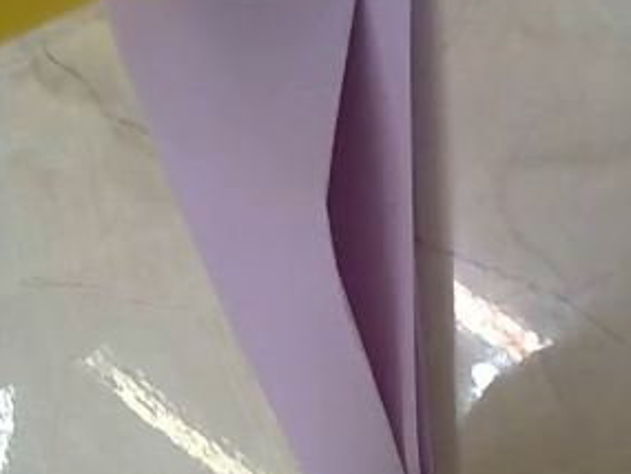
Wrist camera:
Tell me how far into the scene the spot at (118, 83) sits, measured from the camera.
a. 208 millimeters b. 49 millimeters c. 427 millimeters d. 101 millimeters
d
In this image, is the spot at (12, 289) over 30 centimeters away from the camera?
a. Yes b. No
b
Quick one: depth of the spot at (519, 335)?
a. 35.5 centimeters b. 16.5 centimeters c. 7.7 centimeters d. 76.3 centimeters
c
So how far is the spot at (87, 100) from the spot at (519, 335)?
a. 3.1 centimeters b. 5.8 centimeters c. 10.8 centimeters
b
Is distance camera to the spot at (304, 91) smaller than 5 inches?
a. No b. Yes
b
